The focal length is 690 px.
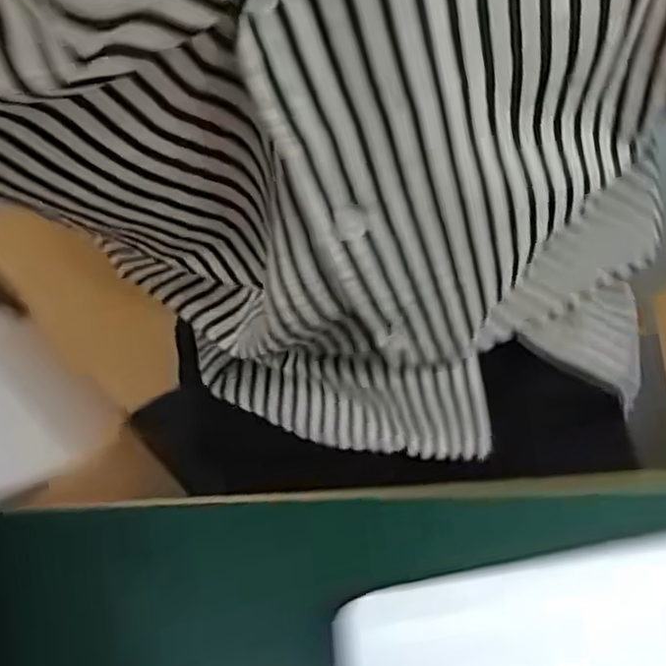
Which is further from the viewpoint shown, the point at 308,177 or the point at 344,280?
the point at 344,280

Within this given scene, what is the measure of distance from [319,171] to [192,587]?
0.349m

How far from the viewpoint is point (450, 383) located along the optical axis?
0.416 m

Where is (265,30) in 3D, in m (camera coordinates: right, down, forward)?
(-0.018, -0.085, 0.204)

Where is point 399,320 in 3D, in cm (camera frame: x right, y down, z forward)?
(3.3, -0.6, 33.5)

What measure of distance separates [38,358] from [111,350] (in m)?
0.088

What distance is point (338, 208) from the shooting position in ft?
0.857

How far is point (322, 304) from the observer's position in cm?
31.2

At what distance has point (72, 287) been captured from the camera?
949 mm

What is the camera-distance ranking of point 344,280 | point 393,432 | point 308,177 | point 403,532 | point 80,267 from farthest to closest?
1. point 80,267
2. point 403,532
3. point 393,432
4. point 344,280
5. point 308,177

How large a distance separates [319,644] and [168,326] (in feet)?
1.938

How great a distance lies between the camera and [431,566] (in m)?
0.555

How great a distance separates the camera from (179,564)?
48.7cm

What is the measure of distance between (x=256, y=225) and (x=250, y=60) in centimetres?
12.3

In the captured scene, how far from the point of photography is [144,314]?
3.248ft

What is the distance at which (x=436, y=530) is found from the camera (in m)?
0.569

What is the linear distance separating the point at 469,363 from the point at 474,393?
0.021 m

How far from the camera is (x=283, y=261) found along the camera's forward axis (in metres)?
0.295

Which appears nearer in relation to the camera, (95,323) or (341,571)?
(341,571)

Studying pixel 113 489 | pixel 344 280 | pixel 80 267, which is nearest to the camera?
pixel 344 280

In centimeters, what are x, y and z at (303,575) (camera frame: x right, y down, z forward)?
(-2.1, 18.4, 52.1)

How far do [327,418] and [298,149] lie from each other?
255 millimetres
